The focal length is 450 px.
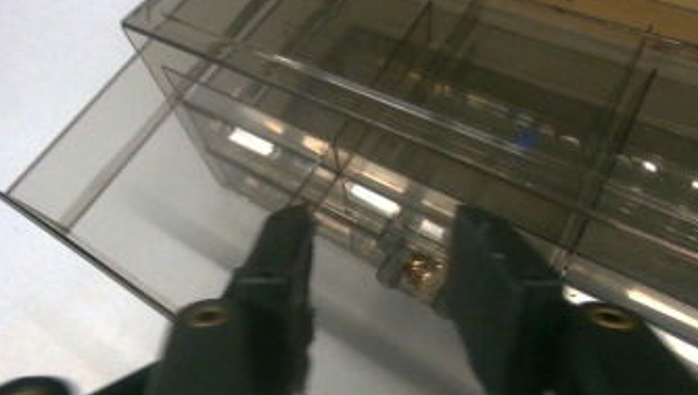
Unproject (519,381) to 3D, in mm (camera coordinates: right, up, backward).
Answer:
(29, -31, -76)

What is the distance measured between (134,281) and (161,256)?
17 mm

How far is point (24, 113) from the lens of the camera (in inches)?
11.04

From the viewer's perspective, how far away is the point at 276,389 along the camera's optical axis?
2.99 inches

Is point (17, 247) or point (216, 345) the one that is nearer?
point (216, 345)

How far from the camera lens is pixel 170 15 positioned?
0.153 metres

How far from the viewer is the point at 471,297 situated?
0.300 ft

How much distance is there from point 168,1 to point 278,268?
12.1 cm

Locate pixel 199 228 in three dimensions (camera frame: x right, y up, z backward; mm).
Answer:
(-76, -16, -228)

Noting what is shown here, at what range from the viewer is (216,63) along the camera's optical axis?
142mm

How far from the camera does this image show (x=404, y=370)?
18.6 cm

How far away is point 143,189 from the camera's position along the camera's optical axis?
0.243 metres

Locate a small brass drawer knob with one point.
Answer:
(416, 274)

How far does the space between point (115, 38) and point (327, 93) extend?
0.806ft

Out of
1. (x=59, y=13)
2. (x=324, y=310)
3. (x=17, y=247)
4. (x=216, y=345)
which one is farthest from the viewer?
(x=59, y=13)

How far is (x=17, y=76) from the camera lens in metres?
0.298

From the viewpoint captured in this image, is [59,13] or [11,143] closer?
[11,143]

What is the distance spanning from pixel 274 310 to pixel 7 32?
371mm
